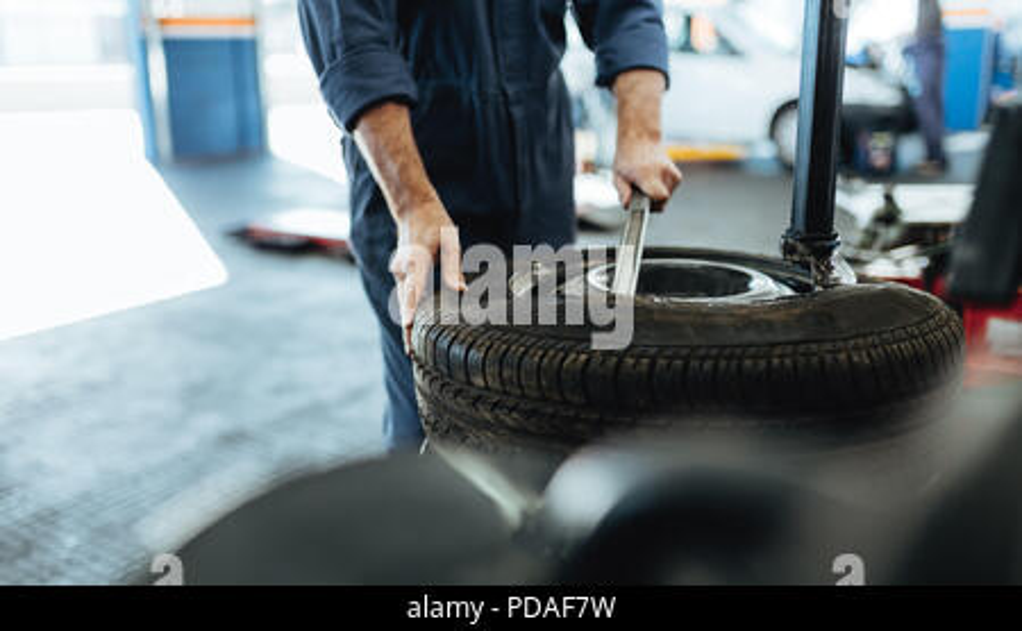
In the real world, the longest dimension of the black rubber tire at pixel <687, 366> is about 0.58 metres.
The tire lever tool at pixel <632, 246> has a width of 0.03 metres.
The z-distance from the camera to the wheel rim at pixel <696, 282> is 2.03 metres.
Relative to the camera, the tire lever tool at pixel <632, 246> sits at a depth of 1.87 metres.
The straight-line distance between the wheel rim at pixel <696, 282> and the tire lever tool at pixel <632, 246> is 0.19 metres.
